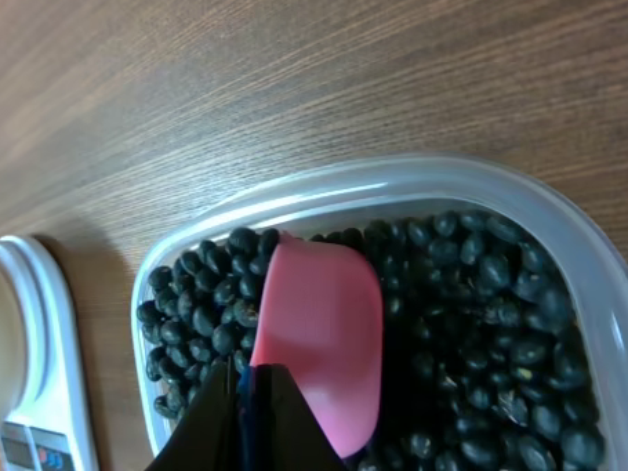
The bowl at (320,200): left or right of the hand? Right.
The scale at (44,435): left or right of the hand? Left.
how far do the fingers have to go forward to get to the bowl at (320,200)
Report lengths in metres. About 0.050 metres.
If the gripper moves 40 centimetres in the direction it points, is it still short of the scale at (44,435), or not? No.
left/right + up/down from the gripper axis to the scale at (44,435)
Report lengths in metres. 0.165 metres to the left, 0.231 metres down.
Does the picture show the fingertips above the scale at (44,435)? Yes.
